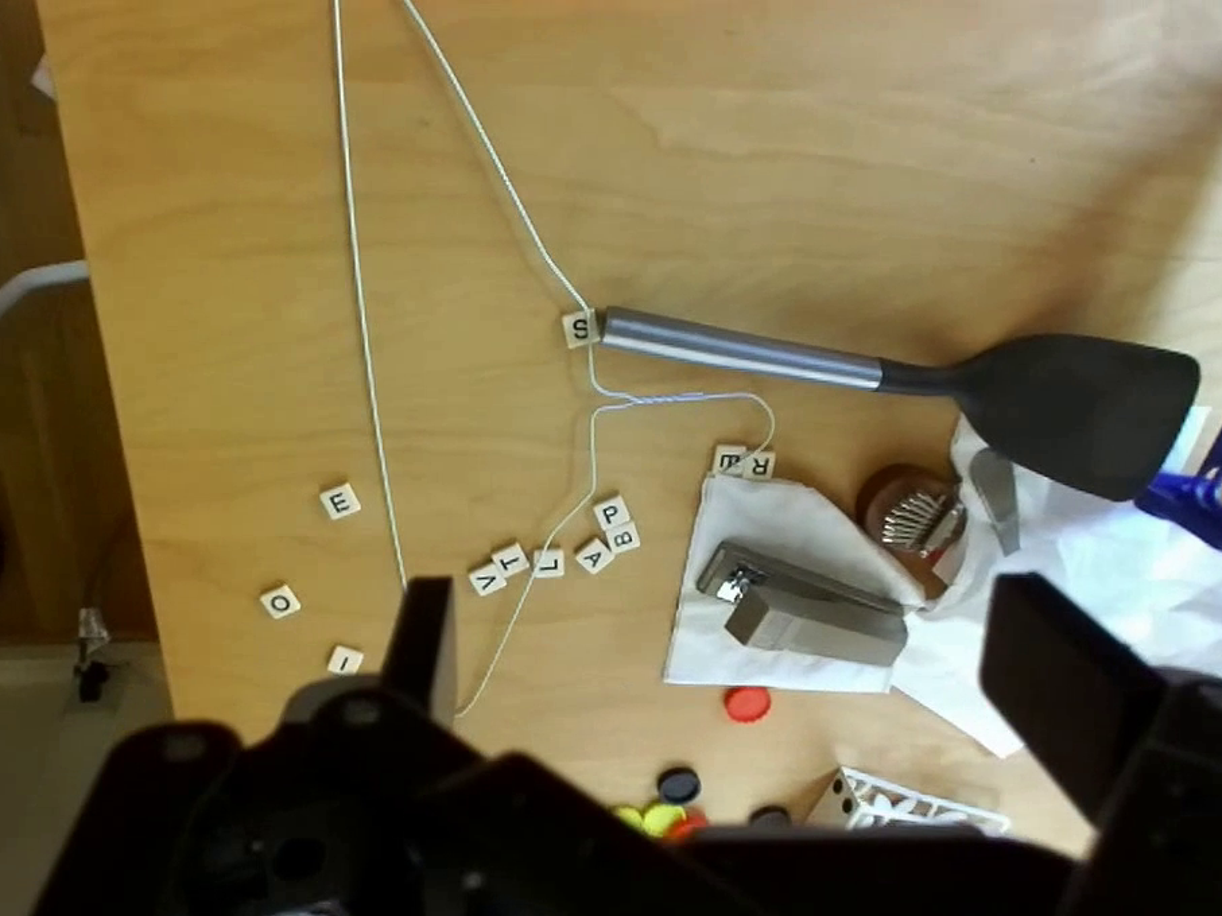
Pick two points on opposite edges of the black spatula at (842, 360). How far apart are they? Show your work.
Actual size ~ 33.4 cm
Edges: (605, 310), (1176, 432)
Size in pixels = sqrt((1176 - 605)**2 + (432 - 310)**2) = 584 px
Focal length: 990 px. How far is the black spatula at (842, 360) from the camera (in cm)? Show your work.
Distance from the camera = focal length * actual size / size in pixels = 990 * 33.4 / 584 = 56.6 cm
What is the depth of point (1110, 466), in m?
0.579
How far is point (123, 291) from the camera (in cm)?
51.9
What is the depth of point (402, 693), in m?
0.124
